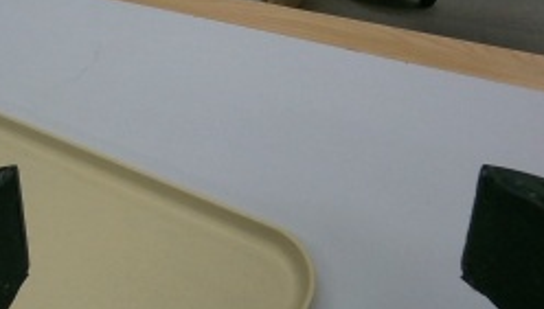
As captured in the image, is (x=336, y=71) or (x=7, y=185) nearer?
(x=7, y=185)

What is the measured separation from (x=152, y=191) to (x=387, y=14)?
5.327 feet

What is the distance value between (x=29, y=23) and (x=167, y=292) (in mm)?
348

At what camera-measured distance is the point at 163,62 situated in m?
0.40

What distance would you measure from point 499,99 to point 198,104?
0.22 metres

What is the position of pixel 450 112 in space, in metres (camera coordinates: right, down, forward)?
(0.125, -0.030, 0.360)

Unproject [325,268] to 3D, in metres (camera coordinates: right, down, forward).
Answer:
(0.027, 0.059, 0.254)

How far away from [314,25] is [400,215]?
258 mm

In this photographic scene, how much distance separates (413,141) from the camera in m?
0.33

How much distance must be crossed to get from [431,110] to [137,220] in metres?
0.22

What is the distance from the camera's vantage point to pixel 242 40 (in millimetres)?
430

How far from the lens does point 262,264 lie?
0.823ft

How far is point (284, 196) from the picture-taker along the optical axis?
0.953 feet

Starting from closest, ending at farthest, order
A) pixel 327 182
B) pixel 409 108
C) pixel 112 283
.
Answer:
pixel 112 283
pixel 327 182
pixel 409 108

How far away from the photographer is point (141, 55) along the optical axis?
15.92 inches

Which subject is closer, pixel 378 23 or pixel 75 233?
pixel 75 233

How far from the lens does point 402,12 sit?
175.6 centimetres

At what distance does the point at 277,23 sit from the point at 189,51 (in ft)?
0.37

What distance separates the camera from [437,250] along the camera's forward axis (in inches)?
10.50

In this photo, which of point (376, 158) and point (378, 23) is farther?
point (378, 23)

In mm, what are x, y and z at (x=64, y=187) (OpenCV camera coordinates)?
(-129, 21, 282)

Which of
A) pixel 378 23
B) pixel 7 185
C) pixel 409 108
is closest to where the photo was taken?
pixel 7 185

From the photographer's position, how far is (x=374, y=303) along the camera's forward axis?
0.24m
